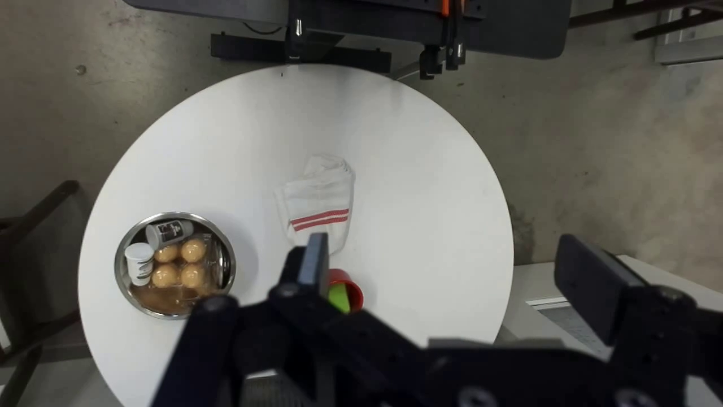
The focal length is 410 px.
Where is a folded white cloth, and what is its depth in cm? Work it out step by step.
Location: (319, 197)
Edges: (308, 238), (322, 155)
Span in the image = sqrt((322 - 308)^2 + (238 - 155)^2) = 84 px
Physical span ≈ 17.4 cm
Distance = focal length * physical span / span in the image = 410 * 17.4 / 84 = 84.9 cm
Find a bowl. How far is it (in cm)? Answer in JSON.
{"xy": [229, 254], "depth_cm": 76.6}
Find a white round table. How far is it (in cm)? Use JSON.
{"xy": [423, 197], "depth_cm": 89.9}
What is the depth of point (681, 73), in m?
1.819
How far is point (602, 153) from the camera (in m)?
1.820
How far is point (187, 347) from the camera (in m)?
0.093
